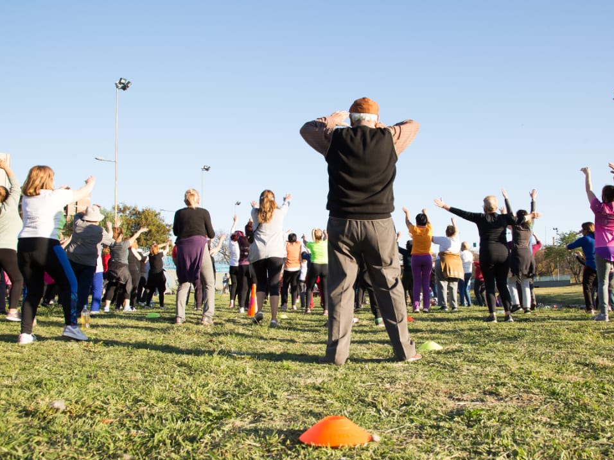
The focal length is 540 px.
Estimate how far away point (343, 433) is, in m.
2.457
